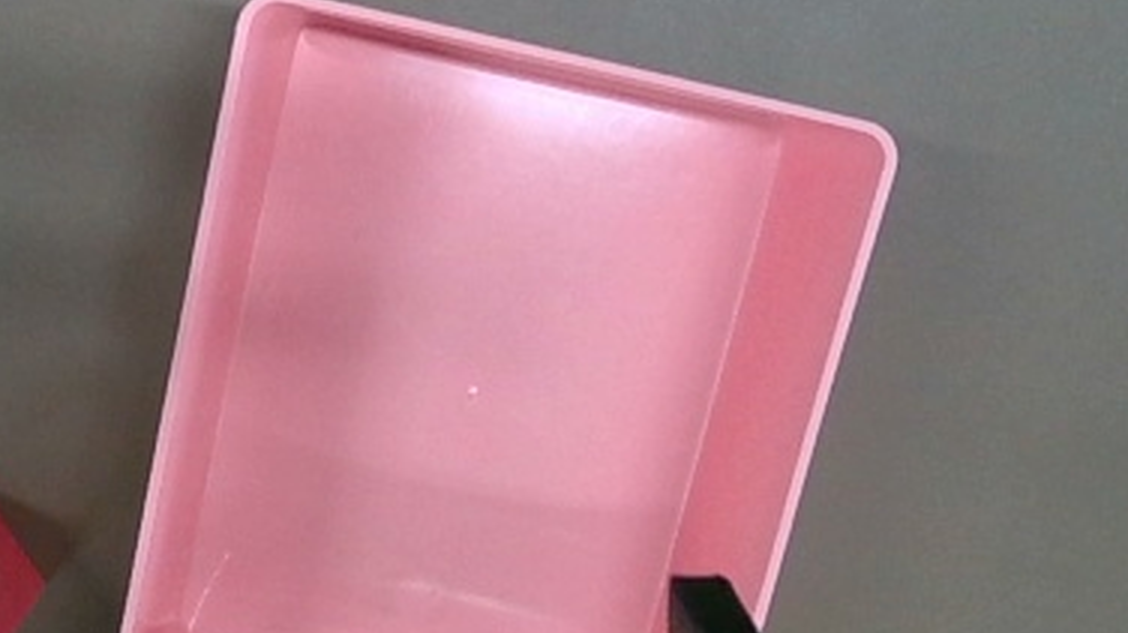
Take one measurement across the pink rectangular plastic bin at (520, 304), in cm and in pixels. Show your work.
Physical size: about 23.8 cm
Edges: (168, 384), (786, 521)
Apparent size = sqrt((786 - 168)^2 + (521 - 384)^2) = 633 px
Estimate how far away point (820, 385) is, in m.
0.423
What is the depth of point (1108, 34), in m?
0.497
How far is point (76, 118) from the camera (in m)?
0.517
